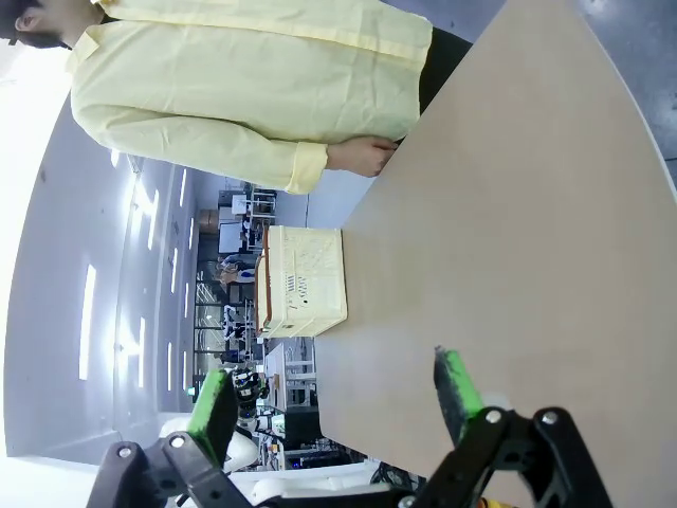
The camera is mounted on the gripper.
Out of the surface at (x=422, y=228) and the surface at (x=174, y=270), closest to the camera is the surface at (x=422, y=228).
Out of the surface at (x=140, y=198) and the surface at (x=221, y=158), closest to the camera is the surface at (x=221, y=158).
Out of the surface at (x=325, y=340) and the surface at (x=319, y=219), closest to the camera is the surface at (x=325, y=340).
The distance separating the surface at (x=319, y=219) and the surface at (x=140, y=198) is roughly 261.7cm.
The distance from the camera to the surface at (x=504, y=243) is 42.1cm.
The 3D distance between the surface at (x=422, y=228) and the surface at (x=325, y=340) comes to 67.4cm.
